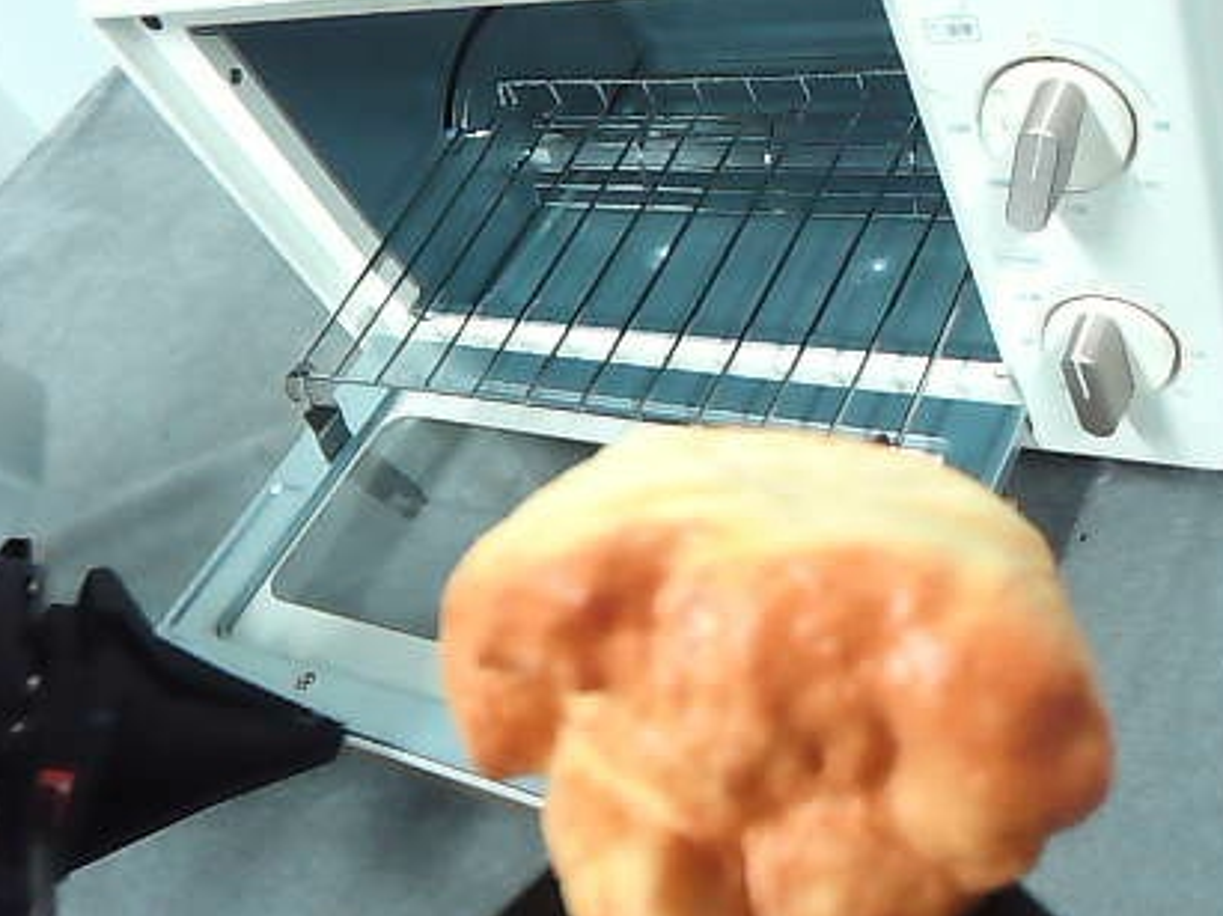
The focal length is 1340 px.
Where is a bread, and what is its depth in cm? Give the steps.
Location: (778, 768)
Edge pixels: (566, 902), (1070, 608)
Size in pixels = sqrt((1070 - 566)^2 + (902 - 608)^2) = 583 px
Physical size ≈ 3.8 cm
Depth = focal length * physical size / size in pixels = 1340 * 3.8 / 583 = 8.7 cm
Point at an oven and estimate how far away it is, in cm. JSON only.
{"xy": [1159, 72], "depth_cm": 28.3}
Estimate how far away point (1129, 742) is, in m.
0.38
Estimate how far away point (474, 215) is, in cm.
55.8
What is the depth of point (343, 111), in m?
0.50
